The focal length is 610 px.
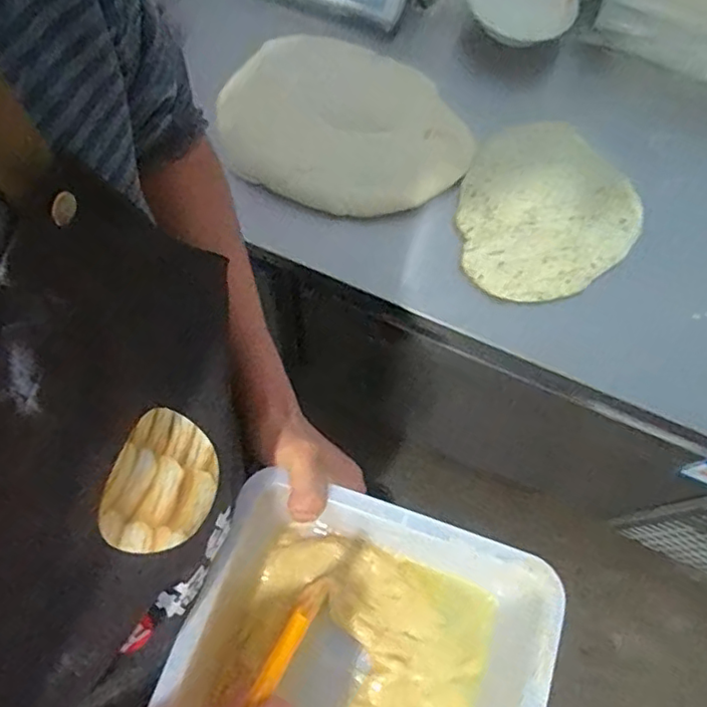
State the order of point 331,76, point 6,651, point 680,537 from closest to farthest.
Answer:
1. point 6,651
2. point 331,76
3. point 680,537

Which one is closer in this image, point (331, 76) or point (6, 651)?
point (6, 651)

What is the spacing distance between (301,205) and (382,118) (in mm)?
175

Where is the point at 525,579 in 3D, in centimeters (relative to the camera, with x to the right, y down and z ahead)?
(11.6, 15.2, 41.2)

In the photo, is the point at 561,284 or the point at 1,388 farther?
the point at 561,284

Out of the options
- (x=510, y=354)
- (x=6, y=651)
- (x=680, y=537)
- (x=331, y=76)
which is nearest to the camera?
(x=6, y=651)

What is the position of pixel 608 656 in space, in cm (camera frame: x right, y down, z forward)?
(59.5, 70.8, 143.2)

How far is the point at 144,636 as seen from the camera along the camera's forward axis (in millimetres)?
371

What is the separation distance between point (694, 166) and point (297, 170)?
645 millimetres

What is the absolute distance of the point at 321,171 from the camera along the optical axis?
875mm

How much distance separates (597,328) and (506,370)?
0.133 meters

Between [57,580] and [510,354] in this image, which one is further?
[510,354]

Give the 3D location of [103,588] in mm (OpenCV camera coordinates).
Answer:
(-130, 122, 318)

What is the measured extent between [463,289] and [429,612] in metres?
0.473

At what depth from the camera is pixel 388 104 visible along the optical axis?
0.898 metres

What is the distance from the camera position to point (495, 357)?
83.8cm

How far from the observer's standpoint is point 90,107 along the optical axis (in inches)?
10.82

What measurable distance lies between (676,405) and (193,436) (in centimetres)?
66.3

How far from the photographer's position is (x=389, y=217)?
877mm

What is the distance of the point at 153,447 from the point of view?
0.348 m

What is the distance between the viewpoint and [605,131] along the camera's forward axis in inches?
40.62

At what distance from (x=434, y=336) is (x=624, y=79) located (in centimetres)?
55.5

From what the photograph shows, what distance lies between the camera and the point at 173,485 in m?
0.353
